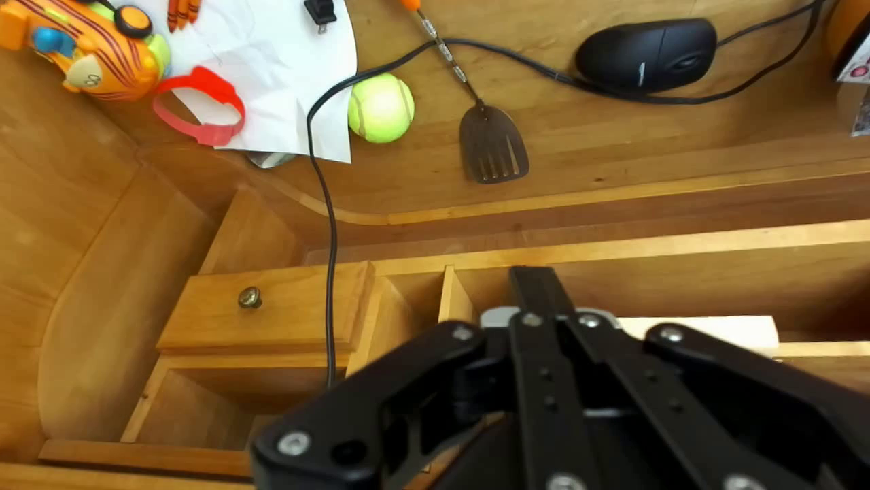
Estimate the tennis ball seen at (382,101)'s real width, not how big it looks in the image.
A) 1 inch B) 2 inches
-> B)
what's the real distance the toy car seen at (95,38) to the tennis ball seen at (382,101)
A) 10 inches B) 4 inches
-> A)
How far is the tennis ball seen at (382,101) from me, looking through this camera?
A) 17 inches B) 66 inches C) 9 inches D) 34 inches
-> A)
